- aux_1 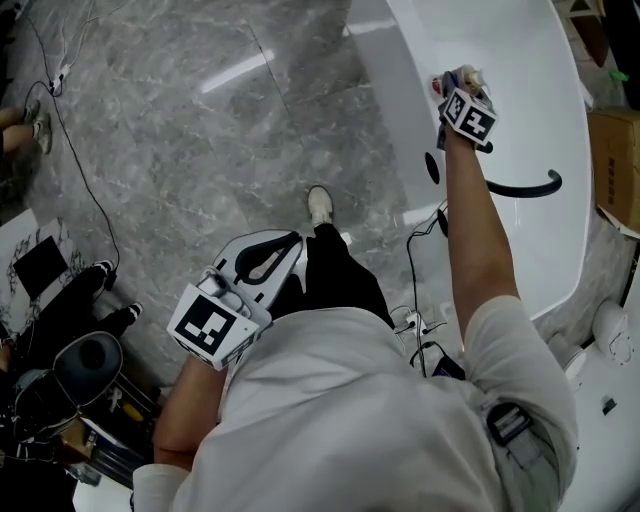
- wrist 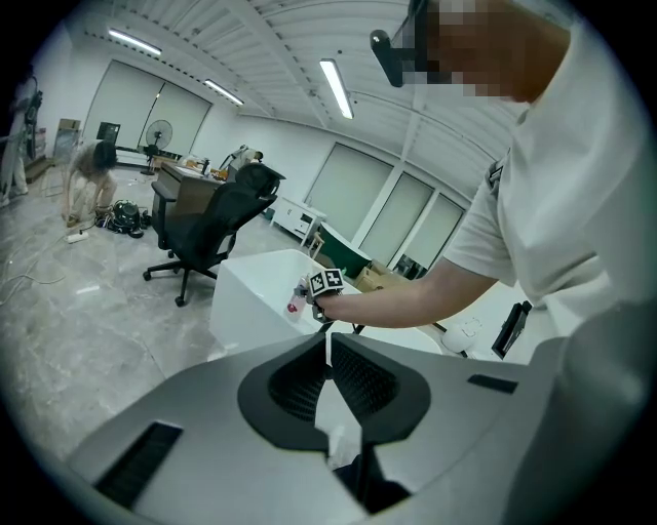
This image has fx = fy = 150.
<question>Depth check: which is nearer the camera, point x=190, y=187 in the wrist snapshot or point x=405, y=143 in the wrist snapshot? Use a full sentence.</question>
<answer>Comparing how far point x=190, y=187 in the wrist snapshot and point x=405, y=143 in the wrist snapshot are from the camera, the nearer is point x=190, y=187 in the wrist snapshot.</answer>
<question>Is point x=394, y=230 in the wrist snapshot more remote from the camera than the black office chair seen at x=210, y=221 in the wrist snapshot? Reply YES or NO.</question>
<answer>YES</answer>
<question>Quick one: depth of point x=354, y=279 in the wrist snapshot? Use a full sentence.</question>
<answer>The scene depth at point x=354, y=279 in the wrist snapshot is 2872 millimetres.</answer>
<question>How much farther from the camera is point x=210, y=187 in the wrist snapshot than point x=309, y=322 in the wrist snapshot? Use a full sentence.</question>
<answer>Along the optical axis, point x=210, y=187 in the wrist snapshot is offset behind point x=309, y=322 in the wrist snapshot by 601 millimetres.</answer>
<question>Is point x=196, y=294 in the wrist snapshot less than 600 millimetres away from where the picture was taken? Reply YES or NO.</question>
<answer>NO</answer>
